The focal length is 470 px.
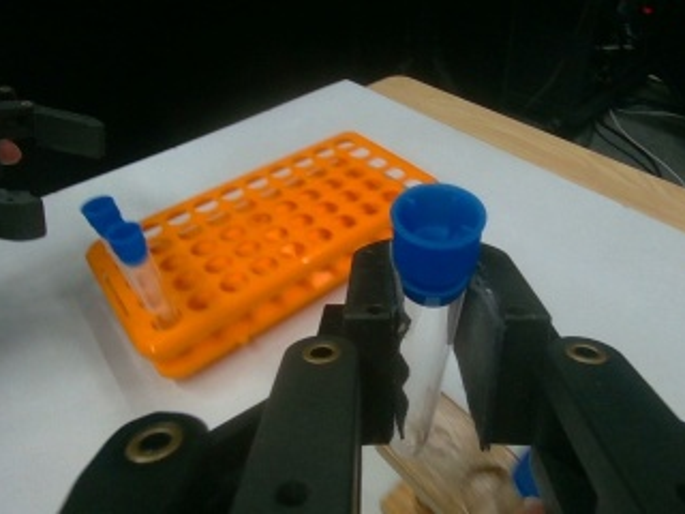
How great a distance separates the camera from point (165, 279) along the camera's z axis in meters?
0.312

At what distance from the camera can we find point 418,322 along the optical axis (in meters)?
0.084

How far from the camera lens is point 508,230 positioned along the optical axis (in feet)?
1.264

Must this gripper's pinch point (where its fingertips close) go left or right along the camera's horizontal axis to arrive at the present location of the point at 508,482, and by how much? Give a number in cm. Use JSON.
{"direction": "right", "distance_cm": 4.2}

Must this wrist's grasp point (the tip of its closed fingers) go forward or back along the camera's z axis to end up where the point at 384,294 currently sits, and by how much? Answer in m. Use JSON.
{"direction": "back", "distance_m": 0.032}

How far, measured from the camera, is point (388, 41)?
5.078ft

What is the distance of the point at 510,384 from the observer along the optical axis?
7.4cm

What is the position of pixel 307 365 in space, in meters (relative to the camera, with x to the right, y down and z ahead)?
(-0.005, 0.016, 0.068)

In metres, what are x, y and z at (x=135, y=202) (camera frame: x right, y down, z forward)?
(-0.199, -0.053, 0.467)

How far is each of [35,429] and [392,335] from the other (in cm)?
31.0

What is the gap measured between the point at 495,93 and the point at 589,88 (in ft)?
1.146

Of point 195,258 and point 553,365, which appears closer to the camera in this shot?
point 553,365

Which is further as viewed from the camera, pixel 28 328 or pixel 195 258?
pixel 28 328

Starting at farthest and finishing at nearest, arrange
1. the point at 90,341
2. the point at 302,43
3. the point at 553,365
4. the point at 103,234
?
the point at 302,43 > the point at 90,341 > the point at 103,234 > the point at 553,365

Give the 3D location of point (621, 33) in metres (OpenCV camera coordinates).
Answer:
(0.992, -0.796, 1.565)

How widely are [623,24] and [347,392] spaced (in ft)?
6.600

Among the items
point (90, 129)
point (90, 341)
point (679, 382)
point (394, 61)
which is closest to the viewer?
point (679, 382)

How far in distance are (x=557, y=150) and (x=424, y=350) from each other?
489mm

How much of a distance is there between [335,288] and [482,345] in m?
0.278

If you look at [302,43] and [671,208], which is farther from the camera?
[302,43]

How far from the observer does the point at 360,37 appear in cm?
146.7

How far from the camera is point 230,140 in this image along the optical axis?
0.541 metres

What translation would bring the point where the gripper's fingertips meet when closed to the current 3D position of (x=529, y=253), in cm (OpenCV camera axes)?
(13.3, -0.9, 25.2)

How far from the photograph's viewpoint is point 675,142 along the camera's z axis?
1564 mm

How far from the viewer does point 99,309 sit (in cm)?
36.7

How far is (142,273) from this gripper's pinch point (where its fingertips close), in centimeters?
18.5

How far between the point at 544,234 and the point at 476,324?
0.333m
